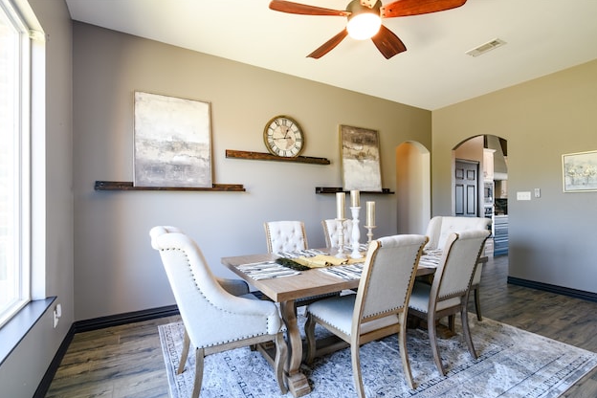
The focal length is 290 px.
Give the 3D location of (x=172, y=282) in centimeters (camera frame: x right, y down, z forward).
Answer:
(-65, 43, 147)

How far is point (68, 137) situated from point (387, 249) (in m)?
2.70

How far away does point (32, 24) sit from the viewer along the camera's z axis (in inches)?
67.9

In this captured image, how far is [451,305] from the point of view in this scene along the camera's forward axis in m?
2.07

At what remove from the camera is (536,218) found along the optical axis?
393 centimetres

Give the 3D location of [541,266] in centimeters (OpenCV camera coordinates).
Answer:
(326, 91, 389)

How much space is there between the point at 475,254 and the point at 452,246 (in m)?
0.37

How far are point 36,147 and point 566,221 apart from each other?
540cm

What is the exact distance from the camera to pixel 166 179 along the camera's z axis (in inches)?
115

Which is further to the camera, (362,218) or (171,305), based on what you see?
(362,218)

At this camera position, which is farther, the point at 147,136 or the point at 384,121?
the point at 384,121

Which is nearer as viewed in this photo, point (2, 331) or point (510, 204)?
point (2, 331)

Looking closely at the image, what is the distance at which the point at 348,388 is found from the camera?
1745 millimetres

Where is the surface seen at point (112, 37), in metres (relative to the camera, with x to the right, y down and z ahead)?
(-1.78, -1.54, 2.75)

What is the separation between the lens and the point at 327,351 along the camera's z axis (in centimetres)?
207

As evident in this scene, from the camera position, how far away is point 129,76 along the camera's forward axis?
9.23ft

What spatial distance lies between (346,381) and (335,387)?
0.10 metres

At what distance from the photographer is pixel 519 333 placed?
8.26ft

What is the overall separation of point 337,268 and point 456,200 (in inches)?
177

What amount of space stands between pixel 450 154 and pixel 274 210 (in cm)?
332

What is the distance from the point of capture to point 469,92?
14.4 ft

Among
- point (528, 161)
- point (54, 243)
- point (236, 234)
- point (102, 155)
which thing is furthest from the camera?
point (528, 161)

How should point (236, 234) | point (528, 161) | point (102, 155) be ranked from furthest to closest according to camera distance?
1. point (528, 161)
2. point (236, 234)
3. point (102, 155)
